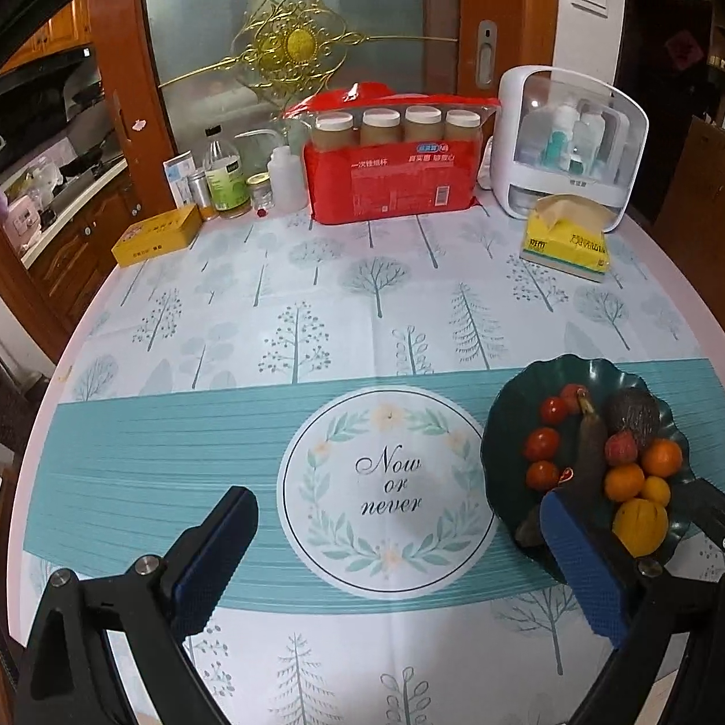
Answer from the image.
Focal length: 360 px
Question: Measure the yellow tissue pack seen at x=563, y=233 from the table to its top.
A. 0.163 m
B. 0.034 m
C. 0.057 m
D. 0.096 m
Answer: D

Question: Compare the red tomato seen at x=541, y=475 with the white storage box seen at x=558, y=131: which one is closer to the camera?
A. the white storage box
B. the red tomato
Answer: B

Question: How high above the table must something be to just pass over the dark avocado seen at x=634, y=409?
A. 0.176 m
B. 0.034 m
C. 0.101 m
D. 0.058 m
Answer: D

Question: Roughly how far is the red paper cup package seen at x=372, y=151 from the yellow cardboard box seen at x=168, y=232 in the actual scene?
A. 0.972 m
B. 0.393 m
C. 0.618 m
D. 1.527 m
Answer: B

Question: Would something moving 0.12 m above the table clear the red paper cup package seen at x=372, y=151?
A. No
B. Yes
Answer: A

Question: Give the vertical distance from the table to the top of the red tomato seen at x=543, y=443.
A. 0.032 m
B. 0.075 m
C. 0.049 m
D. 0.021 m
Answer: A

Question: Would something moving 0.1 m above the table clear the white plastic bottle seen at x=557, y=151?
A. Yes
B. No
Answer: B

